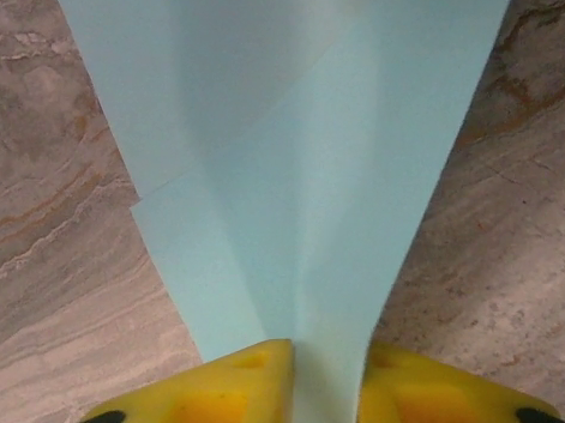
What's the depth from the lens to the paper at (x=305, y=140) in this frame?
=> Its depth is about 9.9 centimeters.
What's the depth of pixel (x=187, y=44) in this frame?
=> Its depth is about 10.4 centimeters.
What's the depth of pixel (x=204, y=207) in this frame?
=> Its depth is about 10.4 centimeters.
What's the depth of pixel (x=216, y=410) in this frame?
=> Its depth is about 7.4 centimeters.
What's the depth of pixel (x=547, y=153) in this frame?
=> Its depth is about 9.1 centimeters.
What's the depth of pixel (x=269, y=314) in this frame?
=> Its depth is about 10.1 centimeters.
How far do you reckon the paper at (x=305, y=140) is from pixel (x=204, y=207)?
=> Looks like 2.6 centimeters.
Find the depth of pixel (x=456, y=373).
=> Looks like 7.5 centimeters.
